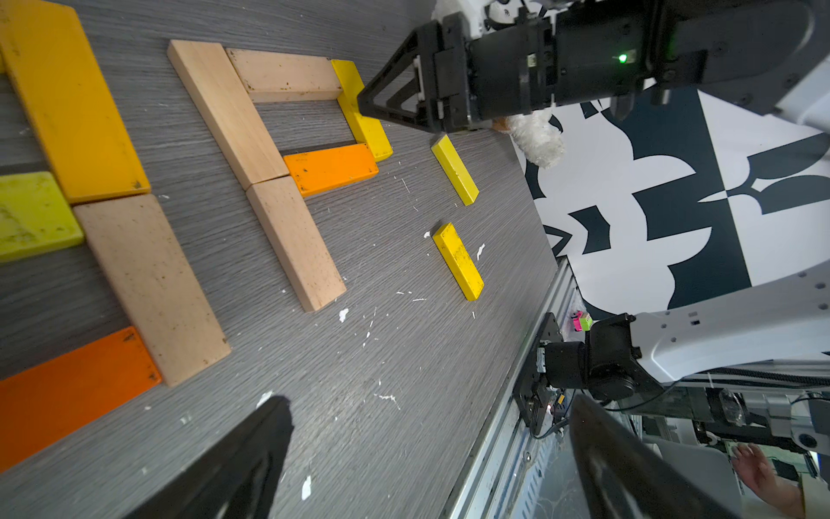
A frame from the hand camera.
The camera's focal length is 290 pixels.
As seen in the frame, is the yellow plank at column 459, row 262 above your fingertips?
yes
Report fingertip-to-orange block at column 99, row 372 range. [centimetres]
14.2 cm
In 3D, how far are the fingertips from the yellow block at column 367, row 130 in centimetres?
25.1 cm
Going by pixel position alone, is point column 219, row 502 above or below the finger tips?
below
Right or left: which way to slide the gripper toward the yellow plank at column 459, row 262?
right
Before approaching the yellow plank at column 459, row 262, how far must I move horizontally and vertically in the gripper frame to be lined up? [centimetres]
4.5 cm right, 8.0 cm down
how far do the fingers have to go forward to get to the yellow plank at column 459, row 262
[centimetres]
24.0 cm
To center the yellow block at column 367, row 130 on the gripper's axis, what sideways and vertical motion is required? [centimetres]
5.3 cm left, 5.8 cm up
